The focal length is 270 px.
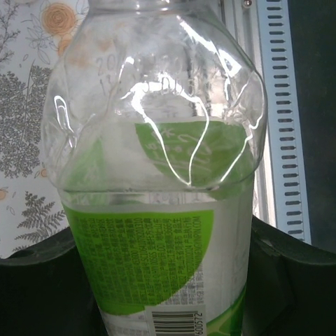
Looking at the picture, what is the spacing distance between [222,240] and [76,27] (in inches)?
13.20

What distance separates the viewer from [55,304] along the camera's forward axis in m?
0.06

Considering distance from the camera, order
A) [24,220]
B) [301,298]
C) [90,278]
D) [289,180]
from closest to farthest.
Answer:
1. [301,298]
2. [90,278]
3. [24,220]
4. [289,180]

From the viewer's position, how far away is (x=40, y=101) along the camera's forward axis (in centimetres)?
31.4

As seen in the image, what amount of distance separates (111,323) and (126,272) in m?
0.03

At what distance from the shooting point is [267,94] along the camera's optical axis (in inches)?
12.97

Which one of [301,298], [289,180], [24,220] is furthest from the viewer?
[289,180]

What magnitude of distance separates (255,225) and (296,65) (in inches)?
12.15

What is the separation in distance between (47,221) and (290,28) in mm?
372

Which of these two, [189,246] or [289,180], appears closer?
[189,246]

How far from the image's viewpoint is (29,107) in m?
0.31

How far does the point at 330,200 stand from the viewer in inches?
12.82

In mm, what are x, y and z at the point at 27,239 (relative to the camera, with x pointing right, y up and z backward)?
(-154, -78, -302)

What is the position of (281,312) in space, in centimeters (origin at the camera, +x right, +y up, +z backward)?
(2.8, -3.5, -6.6)

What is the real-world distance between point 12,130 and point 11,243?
0.13m

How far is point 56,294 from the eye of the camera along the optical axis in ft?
0.21

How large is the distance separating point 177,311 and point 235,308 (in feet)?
0.06

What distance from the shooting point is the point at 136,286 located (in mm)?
72

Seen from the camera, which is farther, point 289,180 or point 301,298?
point 289,180

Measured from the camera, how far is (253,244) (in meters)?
0.08

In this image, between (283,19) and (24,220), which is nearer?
(24,220)

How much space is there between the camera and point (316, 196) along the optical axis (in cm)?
32.5

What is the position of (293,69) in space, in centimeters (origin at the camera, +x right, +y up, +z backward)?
(15.6, 12.2, -33.5)
